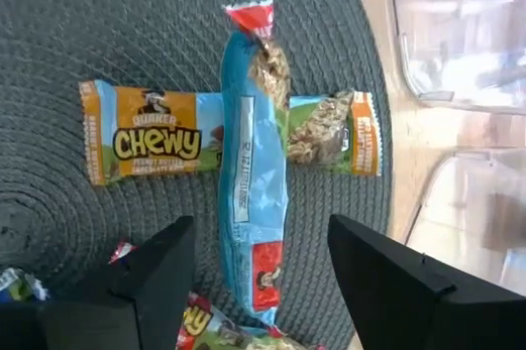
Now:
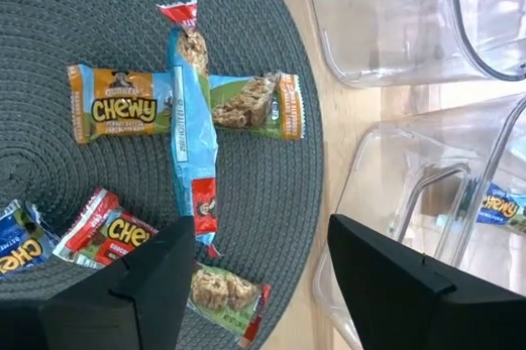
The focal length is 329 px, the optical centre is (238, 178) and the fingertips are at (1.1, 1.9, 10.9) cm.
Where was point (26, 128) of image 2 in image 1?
[24, 165]
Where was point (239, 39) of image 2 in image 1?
[302, 46]
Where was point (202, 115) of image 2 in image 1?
[274, 162]
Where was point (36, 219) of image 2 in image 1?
[40, 296]
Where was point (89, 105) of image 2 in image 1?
[110, 136]
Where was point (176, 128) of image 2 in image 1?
[236, 178]
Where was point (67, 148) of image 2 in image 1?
[78, 191]
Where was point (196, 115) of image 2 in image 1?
[266, 162]
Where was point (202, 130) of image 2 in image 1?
[271, 181]
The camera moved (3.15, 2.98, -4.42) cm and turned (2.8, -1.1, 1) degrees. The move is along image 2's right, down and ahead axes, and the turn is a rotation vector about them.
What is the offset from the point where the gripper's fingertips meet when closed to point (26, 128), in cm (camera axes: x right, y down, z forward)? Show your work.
Same point in image 1: (24, 165)
Lens distortion: small
Corrected for the turn = (24, 165) rotated by (-2.8, 1.1, -1) degrees = (33, 185)
Parallax in y = 185 - 128 = 57 px
Pixels from centre = 185 - 178 = 7 px
Depth = (focal length × move down - pixels from centre × move ahead) / parallax = (329 × 2.98 - 7 × (-4.42)) / 57 = (980.42 - (-30.94)) / 57 = 1011.36 / 57 = 17.7 cm
Right of the camera = (x - centre x) × depth / focal length = (26 - 238) × 17.7 / 329 = -11.4 cm
Down from the camera = (y - centre y) × depth / focal length = (128 - 178) × 17.7 / 329 = -2.7 cm
Offset = (right, down, depth) - fingertips = (-11.4, -2.7, 17.7) - (1.1, 1.9, 10.9) = (-12.5, -4.6, 6.8) cm
Between the fingers? no
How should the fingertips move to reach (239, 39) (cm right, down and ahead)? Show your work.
Same point in image 1: (302, 46)
Lens distortion: small
Corrected for the turn = (302, 46) rotated by (-2.8, 1.1, -1) degrees = (305, 63)
Parallax in x = 305 - 239 = 66 px
Pixels from centre = 305 - 238 = 67 px
Depth = (focal length × move right - pixels from centre × move ahead) / parallax = (329 × 3.15 - 67 × (-4.42)) / 66 = (1036.35 - (-296.14)) / 66 = 1332.49 / 66 = 20.2 cm
Right of the camera = (x - centre x) × depth / focal length = (239 - 238) × 20.2 / 329 = 0.1 cm
Down from the camera = (y - centre y) × depth / focal length = (39 - 178) × 20.2 / 329 = -8.5 cm
Offset = (right, down, depth) - fingertips = (0.1, -8.5, 20.2) - (1.1, 1.9, 10.9) = (-1.0, -10.4, 9.3) cm
Between the fingers? no
